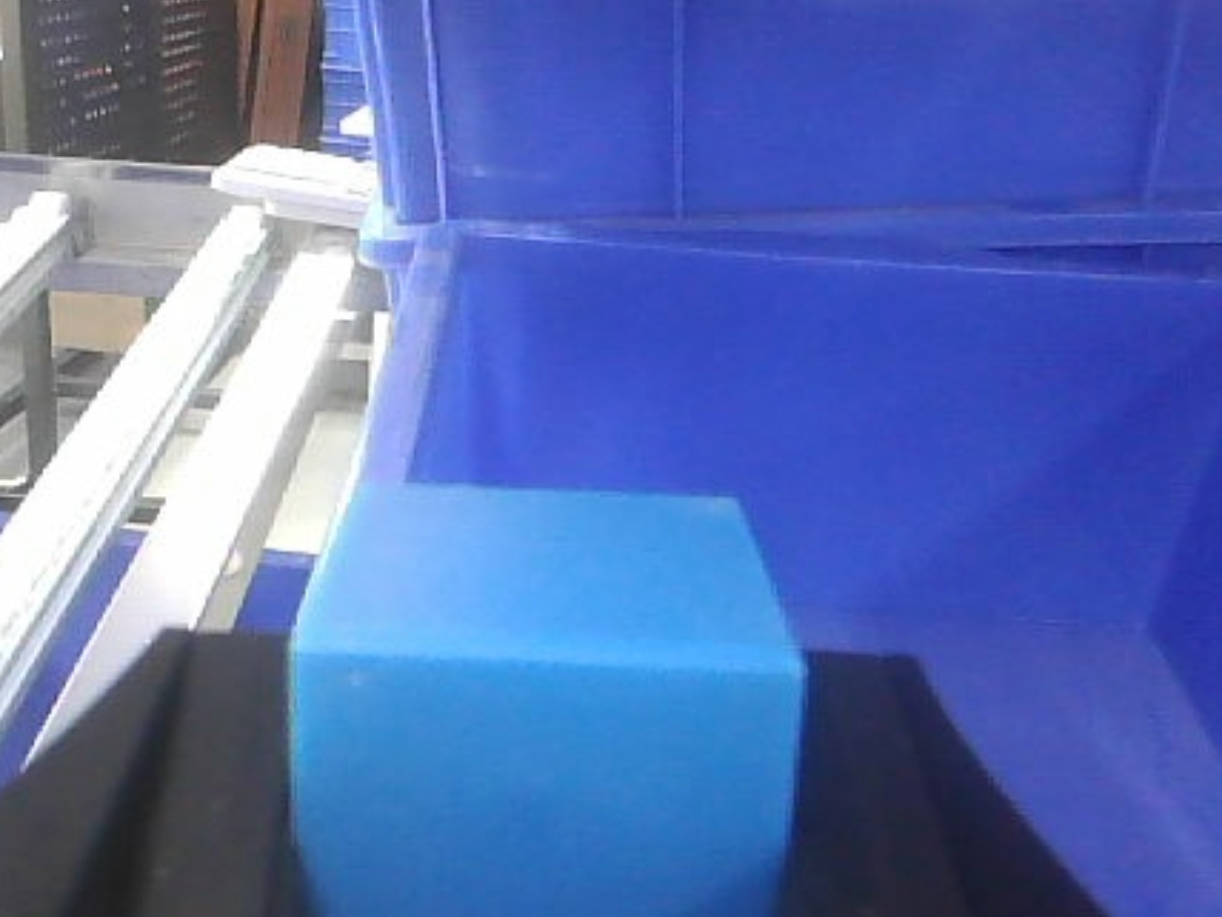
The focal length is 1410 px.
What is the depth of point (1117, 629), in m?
0.616
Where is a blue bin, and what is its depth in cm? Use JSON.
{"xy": [1137, 504], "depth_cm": 59.2}
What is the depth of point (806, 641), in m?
0.605
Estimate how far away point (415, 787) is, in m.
0.096
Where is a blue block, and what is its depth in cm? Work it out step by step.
Location: (552, 681)
Edges: (295, 777), (791, 798)
Span in pixels = √((791 - 295)² + (798 - 777)²) = 496 px
Physical span ≈ 3.4 cm
Distance = focal length · physical span / span in pixels = 1410 · 3.4 / 496 = 9.7 cm
